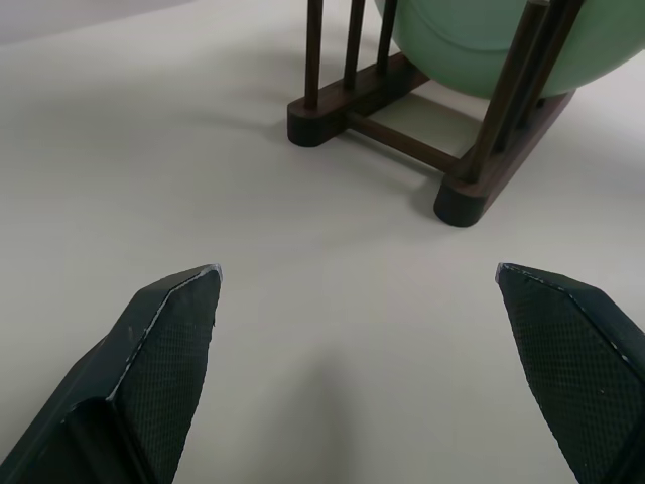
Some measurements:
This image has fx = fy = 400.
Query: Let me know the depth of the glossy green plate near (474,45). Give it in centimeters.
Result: approx. 21.9 centimeters
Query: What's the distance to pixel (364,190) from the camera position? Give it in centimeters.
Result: approx. 21.9 centimeters
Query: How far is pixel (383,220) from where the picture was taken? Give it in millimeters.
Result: approx. 202 millimeters
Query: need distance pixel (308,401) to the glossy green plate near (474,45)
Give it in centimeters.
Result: approx. 20.5 centimeters
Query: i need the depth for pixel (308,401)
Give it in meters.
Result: approx. 0.128 meters
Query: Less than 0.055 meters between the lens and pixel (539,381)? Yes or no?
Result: no
